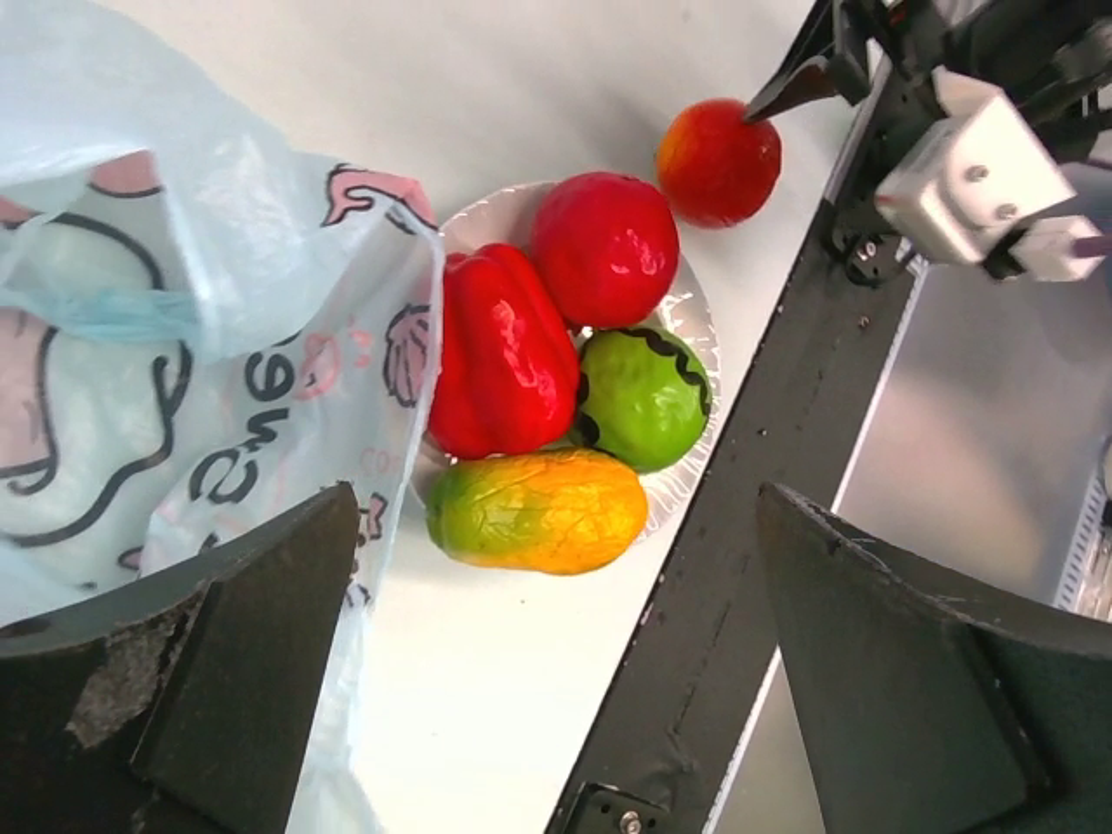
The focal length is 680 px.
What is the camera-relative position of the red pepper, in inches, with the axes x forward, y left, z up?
11.7, 1.0, 0.2
